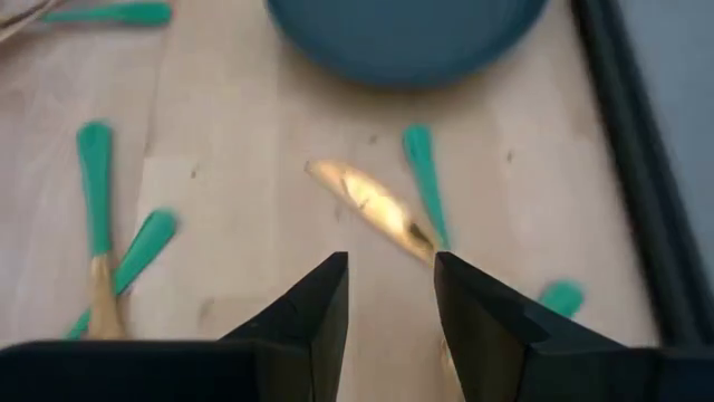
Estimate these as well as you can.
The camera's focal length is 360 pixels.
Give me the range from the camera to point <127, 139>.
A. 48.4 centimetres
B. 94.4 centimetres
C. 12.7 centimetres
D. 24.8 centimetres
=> D
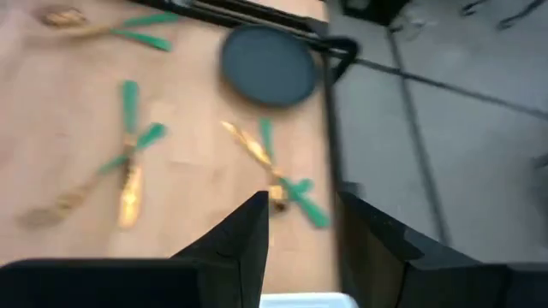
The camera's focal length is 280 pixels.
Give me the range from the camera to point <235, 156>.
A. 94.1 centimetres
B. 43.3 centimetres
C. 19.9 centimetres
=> B
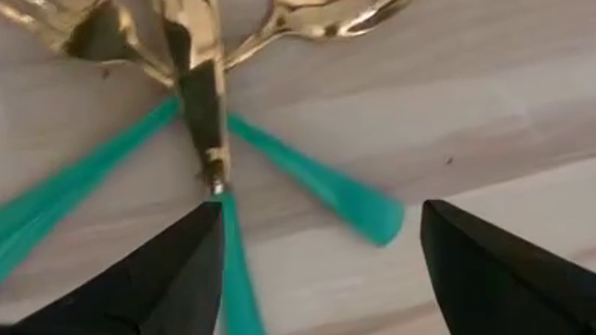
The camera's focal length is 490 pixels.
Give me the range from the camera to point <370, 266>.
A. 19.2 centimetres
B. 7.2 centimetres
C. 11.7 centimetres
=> A
